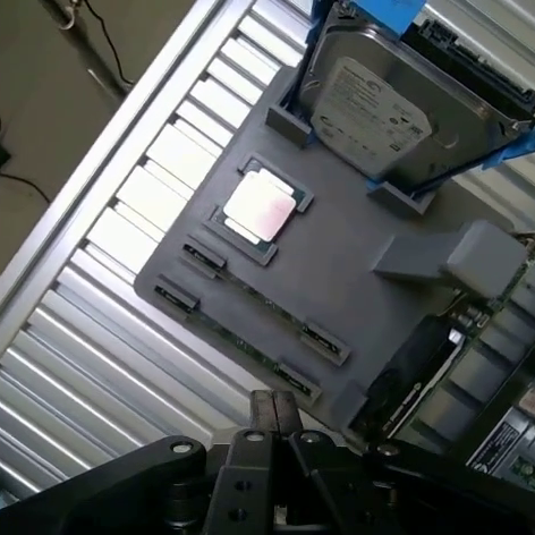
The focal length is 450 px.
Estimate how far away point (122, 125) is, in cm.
34.3
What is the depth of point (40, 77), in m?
1.194
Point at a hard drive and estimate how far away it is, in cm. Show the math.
Location: (409, 108)
Edges: (319, 38), (482, 157)
Apparent size = √((482 - 319)² + (157 - 38)²) = 202 px
Actual size ≈ 9.8 cm
Depth = focal length · actual size / apparent size = 450 · 9.8 / 202 = 21.8 cm
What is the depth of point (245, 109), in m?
0.342
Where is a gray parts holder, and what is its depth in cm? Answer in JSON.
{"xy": [296, 305], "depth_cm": 33.7}
